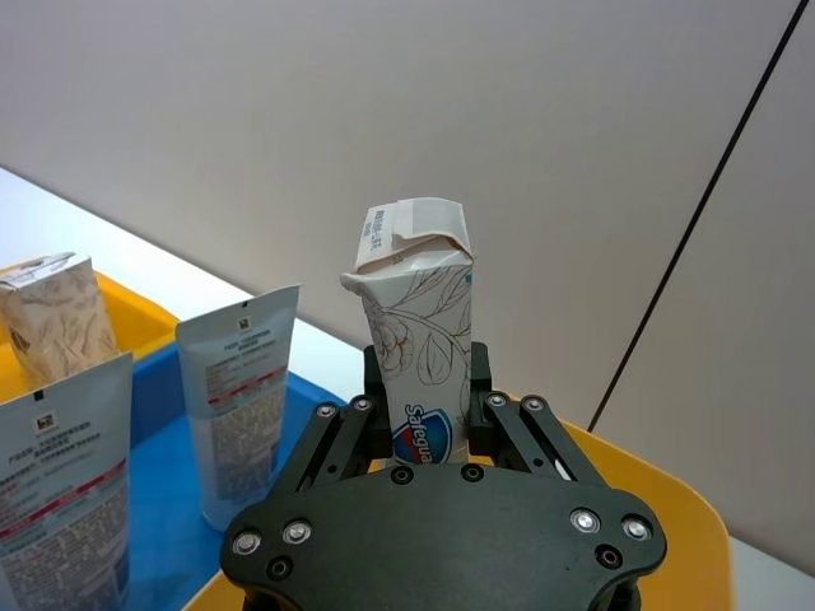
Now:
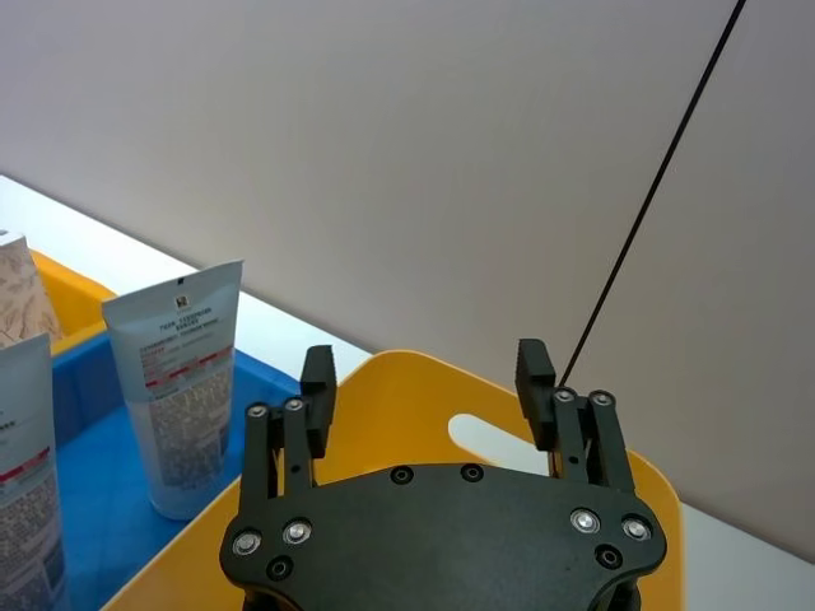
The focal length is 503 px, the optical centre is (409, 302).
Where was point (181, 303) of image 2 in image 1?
[244, 325]
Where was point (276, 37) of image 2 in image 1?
[325, 71]
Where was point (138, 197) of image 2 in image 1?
[187, 220]
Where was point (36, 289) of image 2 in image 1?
[98, 307]
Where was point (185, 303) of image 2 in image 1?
[247, 325]
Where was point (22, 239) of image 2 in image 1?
[88, 261]
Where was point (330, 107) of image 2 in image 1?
[375, 136]
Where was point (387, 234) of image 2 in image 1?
hidden
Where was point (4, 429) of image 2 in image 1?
[89, 441]
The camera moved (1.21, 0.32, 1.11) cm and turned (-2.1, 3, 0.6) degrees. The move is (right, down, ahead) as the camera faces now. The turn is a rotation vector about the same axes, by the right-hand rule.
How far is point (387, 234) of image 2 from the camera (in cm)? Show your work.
Same point in image 1: hidden, so can't triangulate
Depth by eye ≈ 43.9 cm
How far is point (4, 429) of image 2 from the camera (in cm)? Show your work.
Same point in image 1: (89, 441)
Lens distortion: small
Without the rotation = (89, 441) rotated by (2.1, -3, -0.6) degrees = (56, 429)
Disparity in x = 56 − 4 = 52 px
Pixels from centre = 56 − 409 = -353 px
Depth = (focal length × move right − pixels from centre × move ahead) ÷ disparity = (503 × 1.21 − (-353) × 1.11) ÷ 52 = (608.63 − (-391.83)) ÷ 52 = 1000.46 ÷ 52 = 19.2 cm
